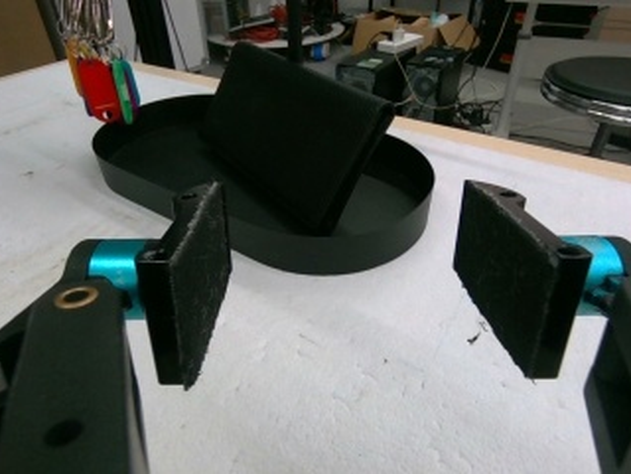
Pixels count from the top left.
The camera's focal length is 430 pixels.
Operator: Find out if the spot at pixel (430, 232) is farther than 19 cm from the camera
True or false?
Robot: True
Operator: Find the distance between the spot at pixel (54, 297) and the spot at pixel (180, 283).
Robot: 2.1 cm
Operator: Who's closer to the camera, the black oval tray at (286, 253) or the slanted black block at (296, 127)?
Robot: The black oval tray
Operator: The spot at pixel (547, 34) or the spot at pixel (288, 243), farther from camera?
Robot: The spot at pixel (547, 34)
